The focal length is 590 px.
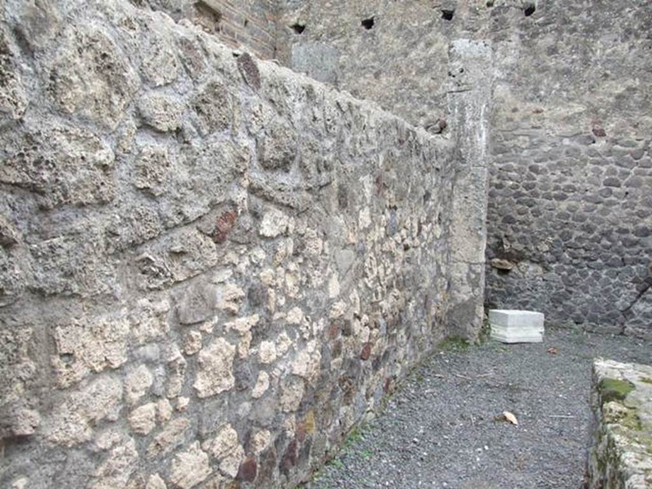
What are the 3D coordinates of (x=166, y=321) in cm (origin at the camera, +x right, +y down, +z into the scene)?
(-47, 23, 173)

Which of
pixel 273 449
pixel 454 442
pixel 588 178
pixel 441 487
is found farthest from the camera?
pixel 588 178

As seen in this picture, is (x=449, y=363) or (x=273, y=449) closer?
(x=273, y=449)

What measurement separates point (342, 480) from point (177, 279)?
155 cm

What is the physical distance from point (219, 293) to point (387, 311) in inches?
79.4

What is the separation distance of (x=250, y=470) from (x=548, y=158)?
6.04m

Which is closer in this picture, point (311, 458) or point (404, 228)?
point (311, 458)

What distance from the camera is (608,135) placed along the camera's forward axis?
22.4ft

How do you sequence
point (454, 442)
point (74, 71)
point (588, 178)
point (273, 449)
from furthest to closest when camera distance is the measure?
point (588, 178) → point (454, 442) → point (273, 449) → point (74, 71)

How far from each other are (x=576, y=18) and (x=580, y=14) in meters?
0.06

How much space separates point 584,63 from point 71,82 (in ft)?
22.4

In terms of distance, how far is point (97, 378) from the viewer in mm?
1488

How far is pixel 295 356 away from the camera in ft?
8.31

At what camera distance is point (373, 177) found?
3.38 meters

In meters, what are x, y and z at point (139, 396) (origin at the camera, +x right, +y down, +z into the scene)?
(-0.52, 0.42, 1.63)

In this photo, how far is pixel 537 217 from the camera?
721cm

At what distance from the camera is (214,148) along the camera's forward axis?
191cm

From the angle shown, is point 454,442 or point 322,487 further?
point 454,442

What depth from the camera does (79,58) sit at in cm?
138

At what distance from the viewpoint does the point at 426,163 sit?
4586mm

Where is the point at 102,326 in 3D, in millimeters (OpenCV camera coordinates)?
(-567, 207, 1493)

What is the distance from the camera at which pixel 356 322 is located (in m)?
3.23

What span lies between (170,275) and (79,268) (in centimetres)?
35
